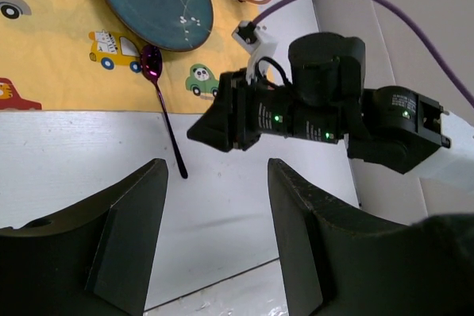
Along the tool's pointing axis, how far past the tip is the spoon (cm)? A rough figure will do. 31 cm
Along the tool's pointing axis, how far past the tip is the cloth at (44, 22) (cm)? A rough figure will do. 27 cm
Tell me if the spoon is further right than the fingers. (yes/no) No
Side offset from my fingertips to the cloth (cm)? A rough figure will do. Left 22 cm
